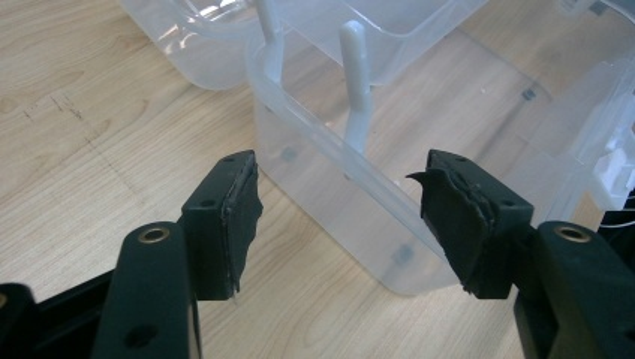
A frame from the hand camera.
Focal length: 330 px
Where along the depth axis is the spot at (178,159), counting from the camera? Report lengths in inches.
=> ~9.9 in.
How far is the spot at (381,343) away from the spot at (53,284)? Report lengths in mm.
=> ~210 mm.
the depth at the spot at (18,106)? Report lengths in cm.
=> ~25.0 cm.
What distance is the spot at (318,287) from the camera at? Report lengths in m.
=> ~0.223 m.
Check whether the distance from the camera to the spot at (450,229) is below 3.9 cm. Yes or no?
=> No.
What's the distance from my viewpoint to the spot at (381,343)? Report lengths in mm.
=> ~214 mm.
